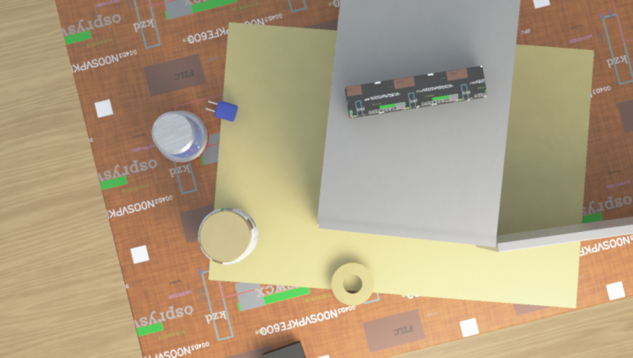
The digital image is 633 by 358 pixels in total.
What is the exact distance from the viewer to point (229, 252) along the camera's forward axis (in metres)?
1.77

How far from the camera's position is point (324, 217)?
1.67 m

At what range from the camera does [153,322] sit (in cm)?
190.6

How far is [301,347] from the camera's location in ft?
6.15

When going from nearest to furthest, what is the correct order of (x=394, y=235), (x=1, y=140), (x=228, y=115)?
(x=394, y=235), (x=228, y=115), (x=1, y=140)

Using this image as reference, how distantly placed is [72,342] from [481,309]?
4.270ft

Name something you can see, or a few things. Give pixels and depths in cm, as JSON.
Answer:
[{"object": "box", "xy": [416, 92], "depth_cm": 163.6}, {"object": "can", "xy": [177, 134], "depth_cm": 175.6}]

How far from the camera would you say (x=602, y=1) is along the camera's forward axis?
6.296 ft

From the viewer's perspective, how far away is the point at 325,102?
1913 mm

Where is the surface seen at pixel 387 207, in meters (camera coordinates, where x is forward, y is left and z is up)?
(1.669, -0.104, -0.042)

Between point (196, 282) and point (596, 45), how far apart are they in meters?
0.77

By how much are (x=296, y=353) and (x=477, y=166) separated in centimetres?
45.3

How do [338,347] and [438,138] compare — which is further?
[338,347]

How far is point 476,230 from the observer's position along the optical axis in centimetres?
166.8

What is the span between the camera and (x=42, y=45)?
2.87 m

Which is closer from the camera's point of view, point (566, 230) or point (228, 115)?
point (566, 230)

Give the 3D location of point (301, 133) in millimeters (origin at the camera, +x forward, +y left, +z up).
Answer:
(1912, 24, 75)

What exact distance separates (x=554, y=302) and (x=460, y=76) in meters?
0.48
